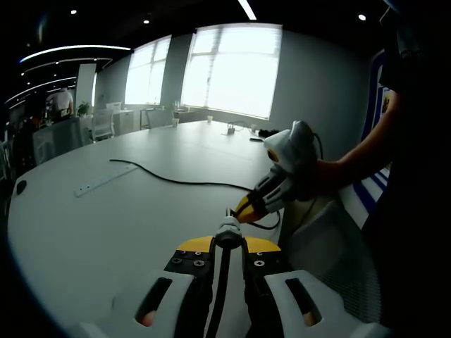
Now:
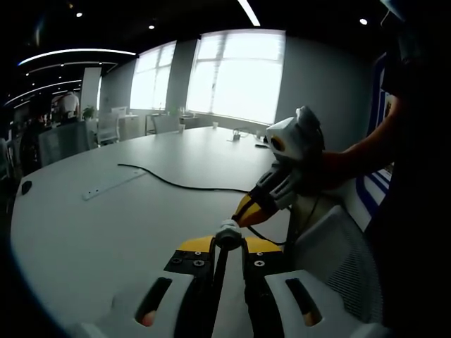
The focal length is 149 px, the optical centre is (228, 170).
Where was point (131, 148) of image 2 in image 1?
[124, 143]
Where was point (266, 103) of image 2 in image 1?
[262, 97]
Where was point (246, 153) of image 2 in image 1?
[241, 146]
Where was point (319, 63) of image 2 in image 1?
[316, 58]
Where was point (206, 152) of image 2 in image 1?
[200, 146]
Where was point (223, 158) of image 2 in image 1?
[217, 152]
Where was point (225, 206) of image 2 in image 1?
[218, 201]
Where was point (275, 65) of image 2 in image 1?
[271, 59]
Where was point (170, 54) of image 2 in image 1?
[165, 49]
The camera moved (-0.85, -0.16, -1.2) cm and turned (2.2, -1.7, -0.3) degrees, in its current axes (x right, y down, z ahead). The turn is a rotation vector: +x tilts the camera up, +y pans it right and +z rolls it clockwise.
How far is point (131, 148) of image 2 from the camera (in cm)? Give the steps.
Same point in image 1: (124, 143)
Lens distortion: too large to triangulate
Depth ~ 83.1 cm
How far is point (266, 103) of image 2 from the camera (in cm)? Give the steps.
Same point in image 1: (262, 97)
Lens distortion: too large to triangulate
Depth ~ 233.7 cm
